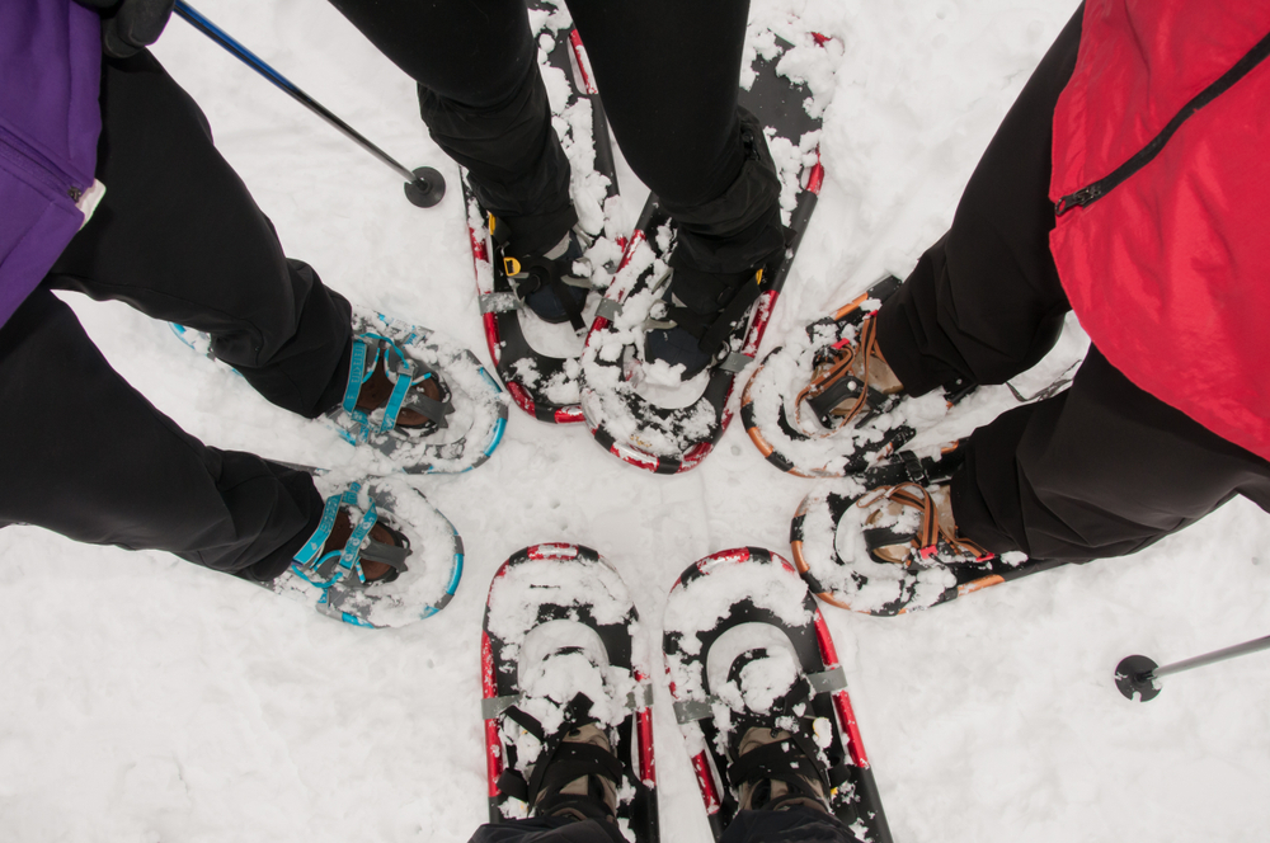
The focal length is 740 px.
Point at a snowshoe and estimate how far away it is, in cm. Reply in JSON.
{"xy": [635, 302], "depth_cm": 95.0}
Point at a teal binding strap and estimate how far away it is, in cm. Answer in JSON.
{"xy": [366, 375], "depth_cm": 88.8}
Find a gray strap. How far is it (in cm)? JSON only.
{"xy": [514, 698], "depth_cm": 89.5}
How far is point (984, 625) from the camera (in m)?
0.943
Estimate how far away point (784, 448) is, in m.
0.937
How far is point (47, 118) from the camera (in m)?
0.493
